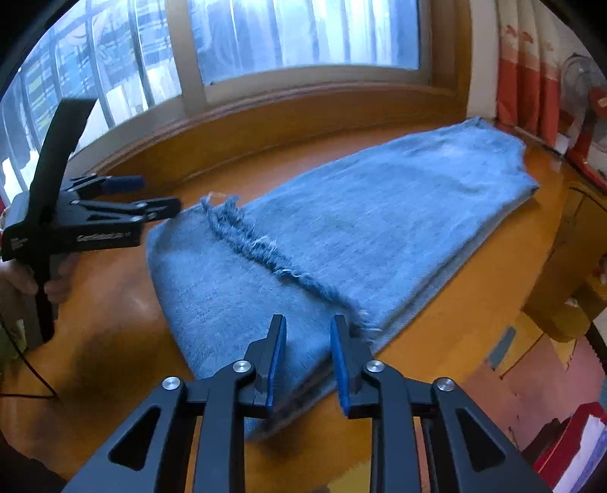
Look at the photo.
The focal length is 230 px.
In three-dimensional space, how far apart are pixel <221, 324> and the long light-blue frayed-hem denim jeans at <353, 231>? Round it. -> 5in
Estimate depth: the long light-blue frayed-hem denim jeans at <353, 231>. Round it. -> 7in
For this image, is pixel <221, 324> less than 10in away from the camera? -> yes
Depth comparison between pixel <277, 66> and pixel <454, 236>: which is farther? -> pixel <277, 66>
